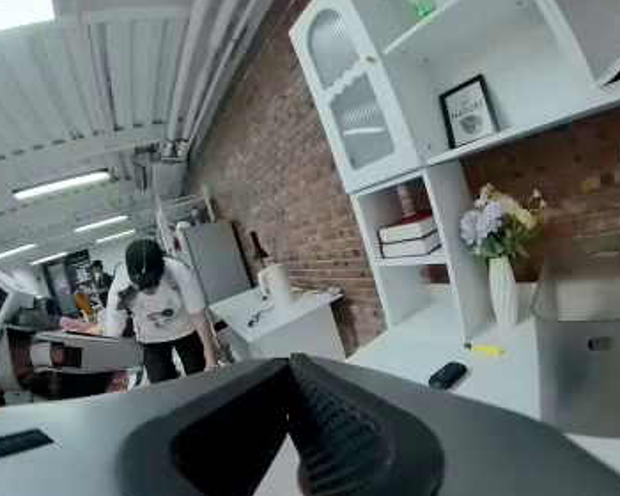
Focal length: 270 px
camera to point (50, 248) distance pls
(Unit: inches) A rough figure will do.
125 inches
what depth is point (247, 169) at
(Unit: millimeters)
2176 millimeters
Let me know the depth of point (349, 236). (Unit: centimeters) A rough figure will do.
143 centimeters
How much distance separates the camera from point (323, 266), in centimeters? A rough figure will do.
172 centimeters
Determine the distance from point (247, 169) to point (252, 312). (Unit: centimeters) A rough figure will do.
120 centimeters
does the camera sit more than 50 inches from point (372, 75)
no
